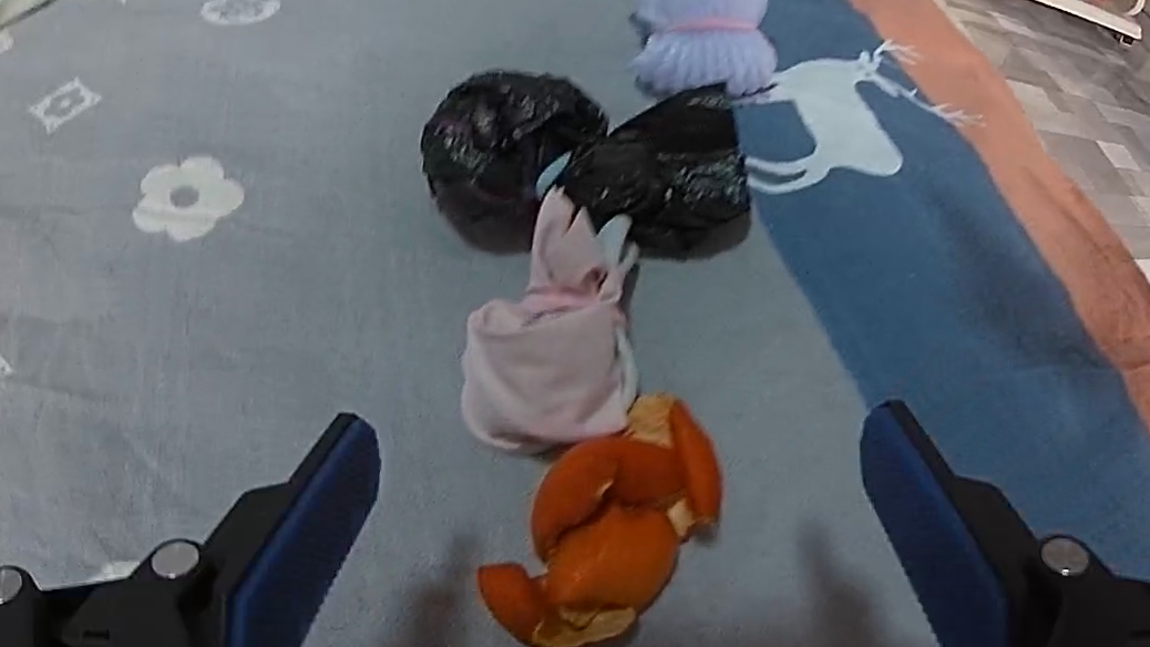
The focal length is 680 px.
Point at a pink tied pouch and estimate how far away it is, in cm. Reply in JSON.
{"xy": [547, 369], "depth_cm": 17.1}
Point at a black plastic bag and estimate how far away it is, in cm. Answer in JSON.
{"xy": [586, 175], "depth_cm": 23.1}
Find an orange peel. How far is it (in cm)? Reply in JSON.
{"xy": [608, 535], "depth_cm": 14.4}
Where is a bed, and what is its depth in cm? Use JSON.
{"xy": [65, 258], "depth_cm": 19.5}
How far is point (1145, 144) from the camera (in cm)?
155.3
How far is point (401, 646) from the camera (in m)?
0.14
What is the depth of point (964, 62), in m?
0.38
